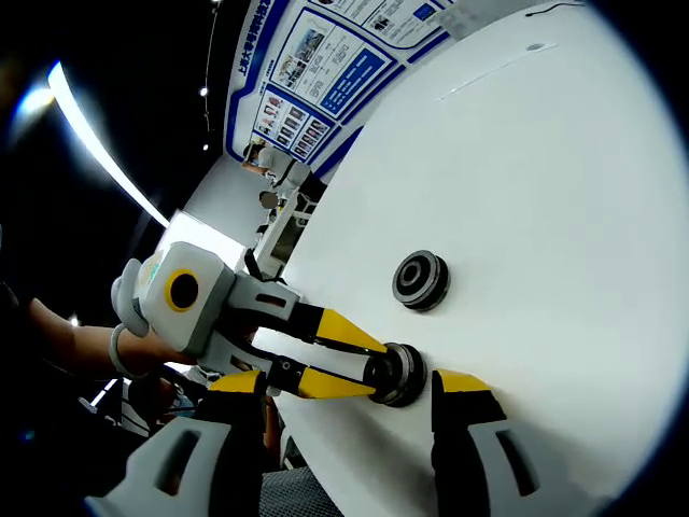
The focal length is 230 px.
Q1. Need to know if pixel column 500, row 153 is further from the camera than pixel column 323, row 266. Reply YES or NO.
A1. NO

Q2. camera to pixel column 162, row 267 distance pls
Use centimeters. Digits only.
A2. 11.3

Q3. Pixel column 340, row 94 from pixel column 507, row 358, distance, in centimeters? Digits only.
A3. 266.4

